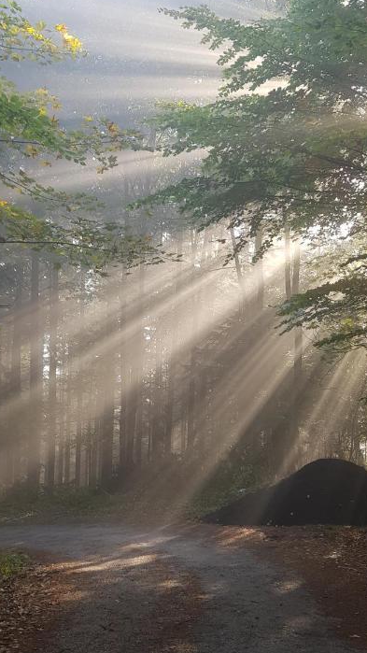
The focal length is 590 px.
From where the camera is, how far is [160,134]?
30.1 metres

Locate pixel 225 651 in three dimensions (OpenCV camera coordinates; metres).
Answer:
(0.45, 3.49, 6.36)

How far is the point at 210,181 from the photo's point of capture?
11.2 metres

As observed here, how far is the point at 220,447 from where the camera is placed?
87.7 feet

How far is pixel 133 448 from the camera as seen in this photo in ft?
93.8

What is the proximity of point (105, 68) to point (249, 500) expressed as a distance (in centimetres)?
2201

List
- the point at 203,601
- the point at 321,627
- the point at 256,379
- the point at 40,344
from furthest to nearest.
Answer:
the point at 40,344
the point at 256,379
the point at 203,601
the point at 321,627

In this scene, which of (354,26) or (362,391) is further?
(362,391)

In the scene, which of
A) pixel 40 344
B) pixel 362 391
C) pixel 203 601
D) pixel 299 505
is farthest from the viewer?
pixel 40 344

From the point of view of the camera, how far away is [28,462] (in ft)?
103

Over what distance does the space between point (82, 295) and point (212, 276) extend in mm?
7565

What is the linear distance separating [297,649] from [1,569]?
6473mm

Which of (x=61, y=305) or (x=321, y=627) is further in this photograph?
(x=61, y=305)

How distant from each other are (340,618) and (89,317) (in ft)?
101

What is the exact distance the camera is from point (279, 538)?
43.3ft

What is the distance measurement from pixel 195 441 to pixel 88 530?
36.5ft

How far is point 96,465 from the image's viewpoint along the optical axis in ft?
118

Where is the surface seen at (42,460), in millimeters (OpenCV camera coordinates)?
(-8737, 8274, 36754)

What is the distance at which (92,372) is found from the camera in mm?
34501

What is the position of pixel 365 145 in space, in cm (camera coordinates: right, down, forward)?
(299, -297, 979)

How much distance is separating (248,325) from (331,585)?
17168 millimetres

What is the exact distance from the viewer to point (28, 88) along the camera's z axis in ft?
94.0

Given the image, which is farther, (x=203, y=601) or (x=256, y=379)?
(x=256, y=379)
